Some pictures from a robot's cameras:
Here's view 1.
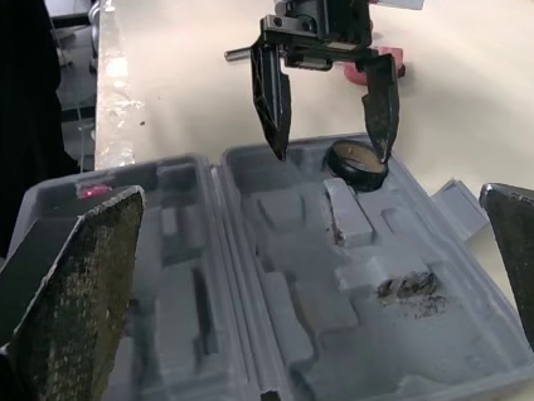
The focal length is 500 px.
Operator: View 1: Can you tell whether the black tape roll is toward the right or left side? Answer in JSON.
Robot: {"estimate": "right"}
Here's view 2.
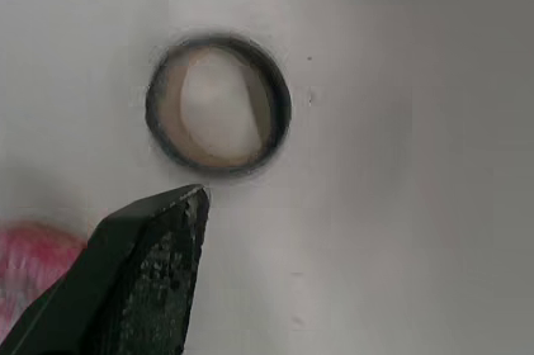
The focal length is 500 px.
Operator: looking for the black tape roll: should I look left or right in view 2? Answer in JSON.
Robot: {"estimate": "left"}
